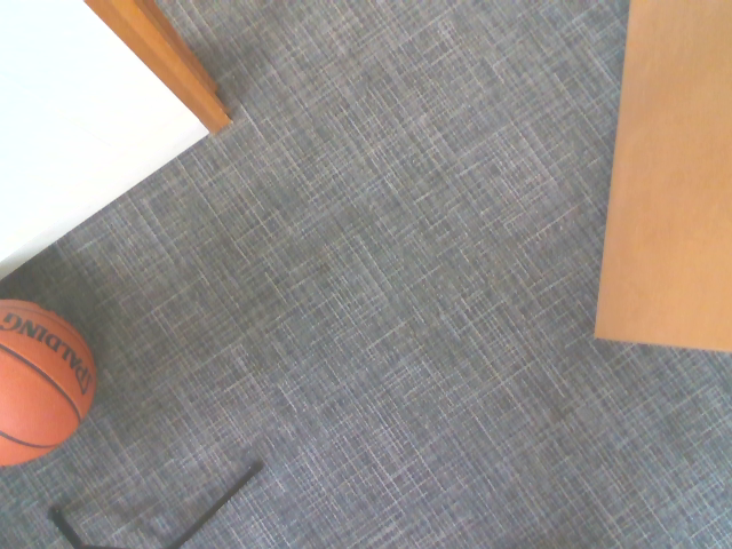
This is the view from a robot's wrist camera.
Seen from the camera, the spot at x=120, y=430 lies at a depth of 1128 mm.
Looking at the spot at x=606, y=524 and the spot at x=637, y=300, the one further back is the spot at x=606, y=524.
Looking through the camera, the spot at x=215, y=68 is about 1155 mm away.
From the lens, the spot at x=4, y=491 is about 1129 mm away.
From the lens, the spot at x=135, y=203 is about 1146 mm away.
Along the camera's viewing axis, the spot at x=185, y=493 is 1121 mm out.
The direct distance between the spot at x=120, y=430 and the spot at x=637, y=300 works out to 814 mm.
